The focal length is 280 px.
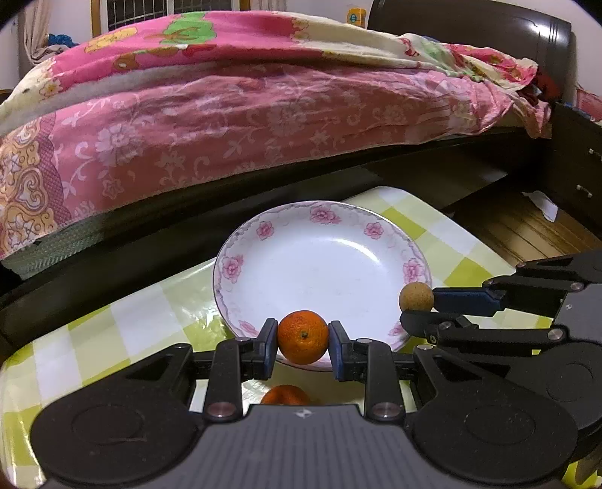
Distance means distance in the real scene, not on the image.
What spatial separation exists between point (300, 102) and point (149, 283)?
24.0cm

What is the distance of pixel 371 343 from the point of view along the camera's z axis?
0.343 ft

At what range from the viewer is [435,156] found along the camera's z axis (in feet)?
1.342

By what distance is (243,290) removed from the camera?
0.234 metres

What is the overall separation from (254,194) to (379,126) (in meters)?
0.187

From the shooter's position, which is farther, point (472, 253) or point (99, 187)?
point (472, 253)

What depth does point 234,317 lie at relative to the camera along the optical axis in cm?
19.9

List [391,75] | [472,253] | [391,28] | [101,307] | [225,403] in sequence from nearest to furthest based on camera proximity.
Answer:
[225,403], [101,307], [472,253], [391,75], [391,28]

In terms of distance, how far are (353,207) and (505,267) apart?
196 mm

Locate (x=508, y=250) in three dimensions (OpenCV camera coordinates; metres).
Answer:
(0.632, -0.031, 0.692)

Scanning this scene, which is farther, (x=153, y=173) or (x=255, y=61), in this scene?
(x=255, y=61)

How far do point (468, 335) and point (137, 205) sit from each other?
271 millimetres

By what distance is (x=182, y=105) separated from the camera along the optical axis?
207 millimetres

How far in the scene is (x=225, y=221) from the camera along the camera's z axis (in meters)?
0.267

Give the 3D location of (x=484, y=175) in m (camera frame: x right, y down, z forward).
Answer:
(0.460, -0.216, 0.578)

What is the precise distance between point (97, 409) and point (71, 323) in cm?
23.5

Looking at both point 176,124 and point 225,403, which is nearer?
point 225,403

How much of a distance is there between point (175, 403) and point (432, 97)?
0.462 meters

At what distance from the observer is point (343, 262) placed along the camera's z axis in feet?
0.872

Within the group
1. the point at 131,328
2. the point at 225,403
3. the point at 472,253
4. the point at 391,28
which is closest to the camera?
the point at 225,403

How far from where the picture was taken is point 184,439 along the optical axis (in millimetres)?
46

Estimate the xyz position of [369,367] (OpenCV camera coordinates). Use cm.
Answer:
(2.2, 3.5, 8.5)

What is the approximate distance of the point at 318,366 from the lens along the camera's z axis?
0.563ft
